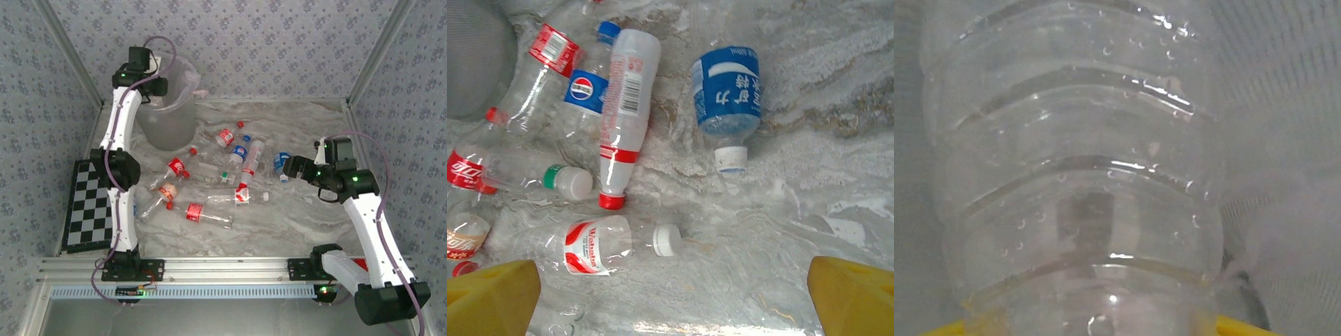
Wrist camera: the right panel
How far back from the lens is the point at (1279, 284), in cm?

approximately 33 cm

Determine whether the point at (918, 321) is located at a distance greater than 20 cm from the camera.

yes

Is the point at (1277, 111) farther from the camera than the point at (921, 97), or is it the other way around?

the point at (1277, 111)

